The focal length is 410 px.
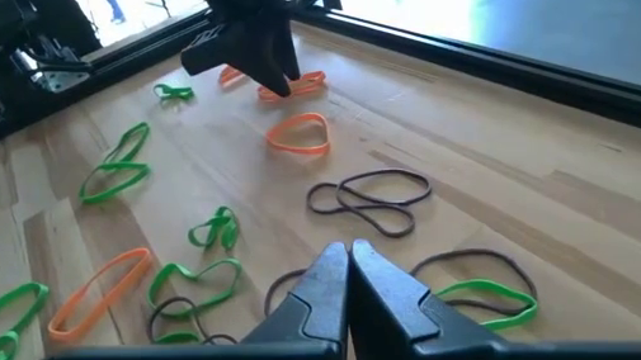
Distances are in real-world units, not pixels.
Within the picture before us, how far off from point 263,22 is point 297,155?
0.126 meters

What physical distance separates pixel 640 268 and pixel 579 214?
0.140 ft

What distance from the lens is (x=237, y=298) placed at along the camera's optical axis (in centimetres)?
25.7

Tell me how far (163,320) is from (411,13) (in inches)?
109.13

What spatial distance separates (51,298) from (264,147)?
0.665 ft

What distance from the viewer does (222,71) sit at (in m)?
0.506

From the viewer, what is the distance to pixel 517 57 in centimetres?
35.8

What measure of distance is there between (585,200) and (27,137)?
1.937 feet

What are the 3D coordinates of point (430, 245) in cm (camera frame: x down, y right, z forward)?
(4.1, 6.8, 25.7)

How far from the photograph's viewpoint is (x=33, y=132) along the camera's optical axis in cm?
51.0

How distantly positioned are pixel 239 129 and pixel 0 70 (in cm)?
32.9

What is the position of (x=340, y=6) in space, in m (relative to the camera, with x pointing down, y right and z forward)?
(-0.242, 0.028, 0.581)

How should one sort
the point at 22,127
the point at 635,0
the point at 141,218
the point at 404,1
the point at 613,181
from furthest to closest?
1. the point at 404,1
2. the point at 635,0
3. the point at 22,127
4. the point at 141,218
5. the point at 613,181

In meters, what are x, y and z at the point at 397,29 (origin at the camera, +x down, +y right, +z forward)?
(-0.165, 0.085, 0.457)

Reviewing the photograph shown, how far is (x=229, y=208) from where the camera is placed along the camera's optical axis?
1.056ft

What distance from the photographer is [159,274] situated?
0.916ft

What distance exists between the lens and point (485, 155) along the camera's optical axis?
306 millimetres

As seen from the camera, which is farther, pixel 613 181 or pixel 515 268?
pixel 613 181

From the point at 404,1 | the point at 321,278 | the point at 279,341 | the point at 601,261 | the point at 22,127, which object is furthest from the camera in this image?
the point at 404,1

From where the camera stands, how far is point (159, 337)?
0.246m

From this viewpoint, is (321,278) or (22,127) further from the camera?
(22,127)

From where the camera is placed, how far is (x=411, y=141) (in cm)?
33.6
